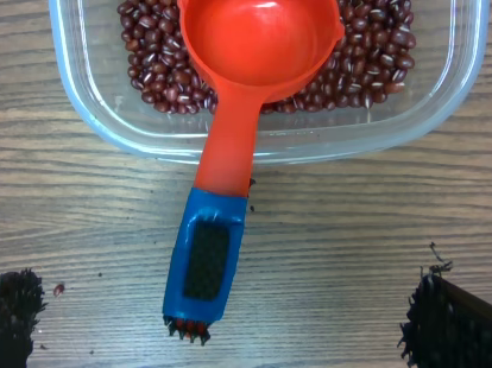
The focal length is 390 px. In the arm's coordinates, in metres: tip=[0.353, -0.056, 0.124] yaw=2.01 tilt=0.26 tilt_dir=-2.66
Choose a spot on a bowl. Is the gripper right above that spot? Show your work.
Bowl: pixel (301, 137)
Spot straight below the gripper: (230, 230)
Error right in the image ~ 0.028 m
Error up in the image ~ 0.031 m
Image right, in the arm's axes = (cos(yaw), sin(yaw)) = (cos(2.01), sin(2.01)) = (-0.425, 0.905)
Image up, in the arm's axes = (-sin(yaw), cos(yaw)) = (-0.905, -0.425)
Move = error right * image right + error up * image up = 0.028 * (-0.425, 0.905) + 0.031 * (-0.905, -0.425) = (-0.040, 0.012) m
Target = tip + move = (0.353, -0.056) + (-0.040, 0.012) = (0.313, -0.044) m
Length of the move = sqrt((-0.040)**2 + 0.012**2) = 0.042 m
Lined up (within 0.02 m)? 0.042 >= 0.02, so no
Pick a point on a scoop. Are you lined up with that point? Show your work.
Scoop: pixel (259, 21)
Spot straight below the gripper: (230, 230)
Error right in the image ~ 0.012 m
Error up in the image ~ 0.079 m
Image right, in the arm's axes = (cos(yaw), sin(yaw)) = (cos(2.01), sin(2.01)) = (-0.425, 0.905)
Image up, in the arm's axes = (-sin(yaw), cos(yaw)) = (-0.905, -0.425)
Move = error right * image right + error up * image up = 0.012 * (-0.425, 0.905) + 0.079 * (-0.905, -0.425) = (-0.077, -0.023) m
Target = tip + move = (0.353, -0.056) + (-0.077, -0.023) = (0.276, -0.079) m
Length of the move = sqrt((-0.077)**2 + (-0.023)**2) = 0.080 m
Lined up (within 0.02 m)? 0.080 >= 0.02, so no
